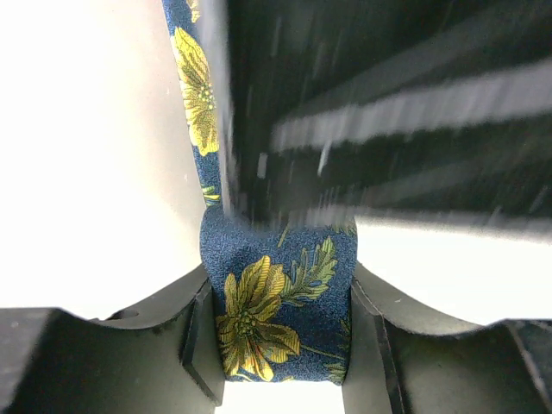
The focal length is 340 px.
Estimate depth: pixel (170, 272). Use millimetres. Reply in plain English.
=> The estimated depth of pixel (170, 272) from the camera is 154 mm.
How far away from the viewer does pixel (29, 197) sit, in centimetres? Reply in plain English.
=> Looking through the camera, pixel (29, 197) is about 14.0 cm away.
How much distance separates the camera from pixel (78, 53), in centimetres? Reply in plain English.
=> Along the camera's viewing axis, pixel (78, 53) is 12.2 cm out.
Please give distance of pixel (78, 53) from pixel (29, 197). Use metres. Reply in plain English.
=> The actual distance between pixel (78, 53) and pixel (29, 197) is close to 0.063 m.
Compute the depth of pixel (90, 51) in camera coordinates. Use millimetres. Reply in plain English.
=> The camera is separated from pixel (90, 51) by 122 mm.
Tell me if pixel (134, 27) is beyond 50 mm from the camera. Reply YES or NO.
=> YES
